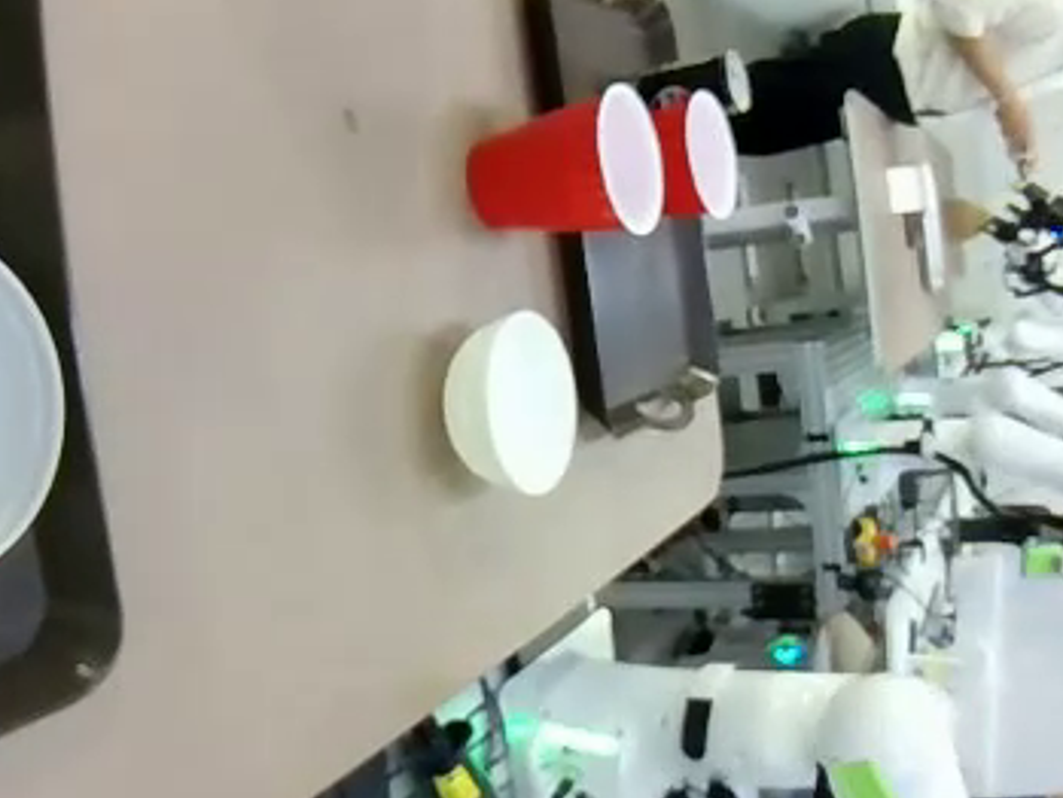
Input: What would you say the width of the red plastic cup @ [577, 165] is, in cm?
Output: 8 cm
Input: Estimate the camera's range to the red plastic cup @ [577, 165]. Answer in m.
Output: 0.70 m
